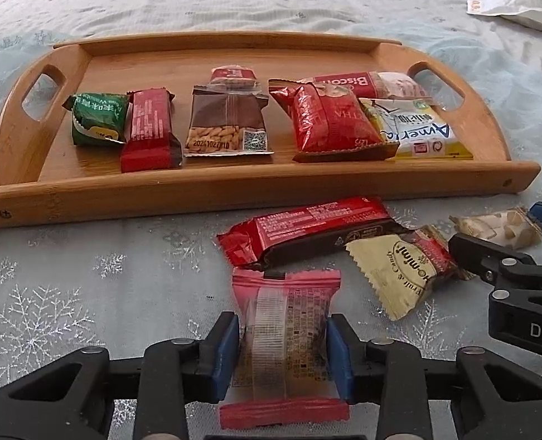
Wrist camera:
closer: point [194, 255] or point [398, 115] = point [194, 255]
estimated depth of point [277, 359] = 5.3 in
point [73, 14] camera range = 21.9 in
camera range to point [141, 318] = 6.7 in
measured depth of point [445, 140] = 10.3 in
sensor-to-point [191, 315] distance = 6.9 in
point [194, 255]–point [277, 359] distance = 3.3 in
